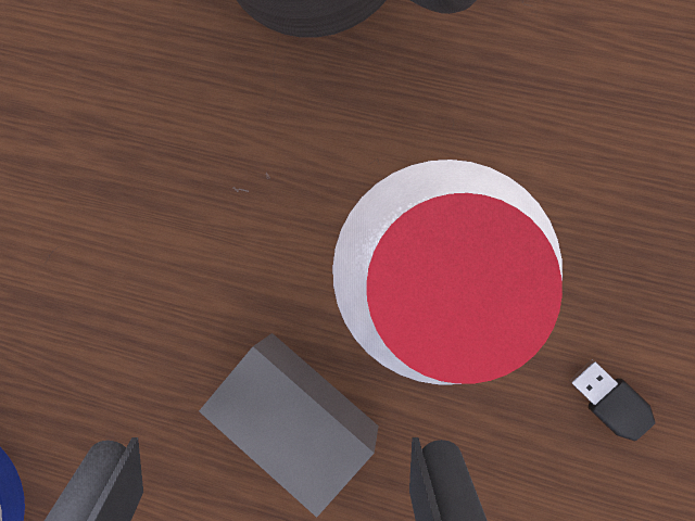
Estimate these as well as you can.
Is the plug at column 614, row 402 out past 490 millimeters from the camera? No.
quick check: the block at column 292, row 423 or the bottle at column 449, row 272 closer to cam? The bottle.
What is the distance between the camera and the spot at column 160, row 506 (millimetres)? A rough figure will do. Approx. 252 millimeters.
In this picture, how far from the camera is the spot at column 199, row 85 (millimetres)? A rough figure will do. Approx. 244 millimeters.
Determine whether the spot at column 594, row 450 is located at a distance greater than 110 millimeters from the camera. Yes.
What is the Euclidean distance between the block at column 292, row 423 and the plug at column 614, row 402 (millimetres)? A rough figure will do. Approx. 121 millimeters.
Distance of the spot at column 475, row 112 from the lens (millimetres)? A rough figure will do. Approx. 233 millimeters.
